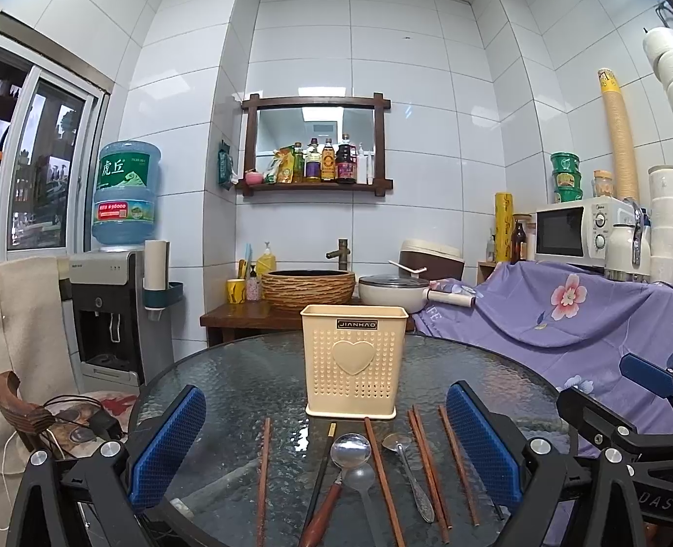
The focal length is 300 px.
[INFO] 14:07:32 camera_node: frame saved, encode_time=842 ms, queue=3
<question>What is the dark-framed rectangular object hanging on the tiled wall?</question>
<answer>It is a mirror with a small shelf holding bottles.</answer>
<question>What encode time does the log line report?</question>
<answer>842 ms</answer>
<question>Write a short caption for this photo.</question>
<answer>Robot grippers at a glass table with utensils</answer>
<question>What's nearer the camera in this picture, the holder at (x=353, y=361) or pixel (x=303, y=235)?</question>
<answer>It looks like the holder at (x=353, y=361) is nearer.</answer>
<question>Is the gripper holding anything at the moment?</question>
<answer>No, the gripper's blue-padded jaws are open and empty.</answer>
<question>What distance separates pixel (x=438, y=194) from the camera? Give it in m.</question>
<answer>Maybe 1.50 m.</answer>
